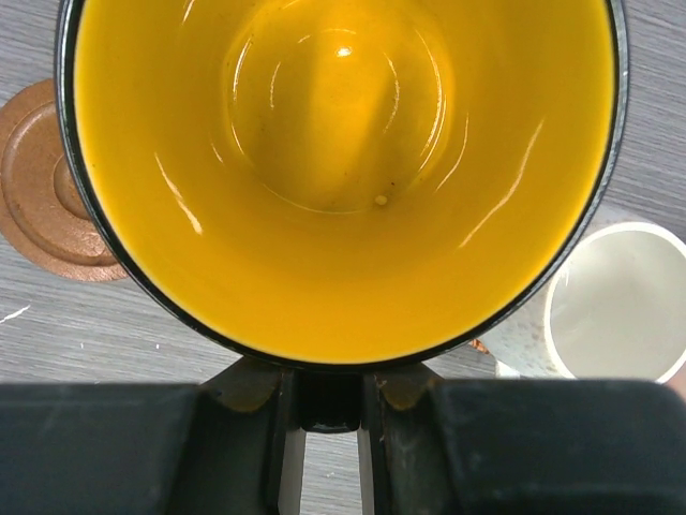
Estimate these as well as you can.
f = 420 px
1. From where the camera is, is the yellow cup at pixel x=343, y=215 the more distant one compared to the brown coaster at pixel x=43, y=188? Return JSON.
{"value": false}
2. From where the camera is, is the white cup at pixel x=622, y=306 the more distant one compared to the point at x=68, y=33? Return JSON.
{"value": true}
3. From where the camera is, is the point at x=101, y=145 the more distant one compared to the point at x=575, y=311? Return JSON.
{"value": false}
4. From where the camera is, is the point at x=315, y=182 the more distant one compared to the point at x=72, y=289? Return JSON.
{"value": false}
5. From where the camera is, is the point at x=166, y=203 the more distant one compared to the point at x=279, y=76? Return JSON.
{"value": false}
6. How far is the brown coaster at pixel x=43, y=188 located from the point at x=72, y=289? Use millimetres. Return JSON.
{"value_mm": 58}
